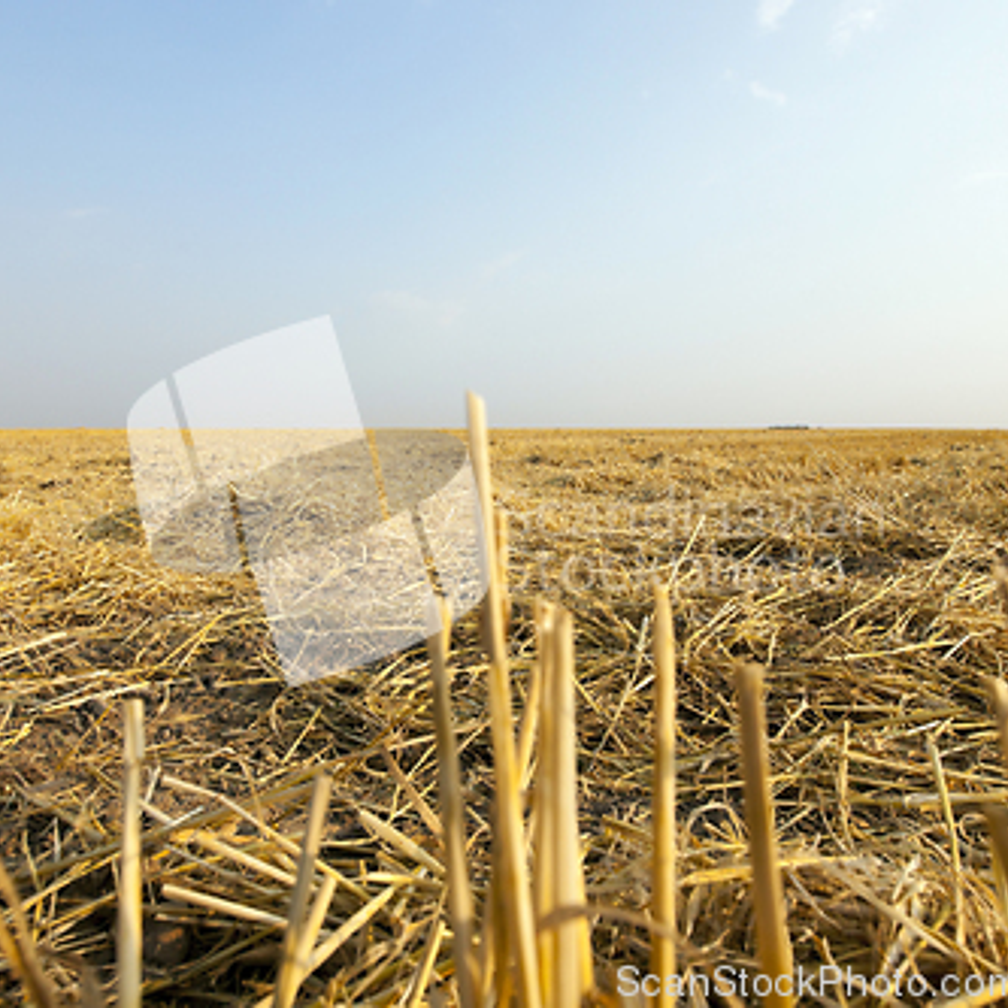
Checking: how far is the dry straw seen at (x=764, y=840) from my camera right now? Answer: approximately 23.9 cm
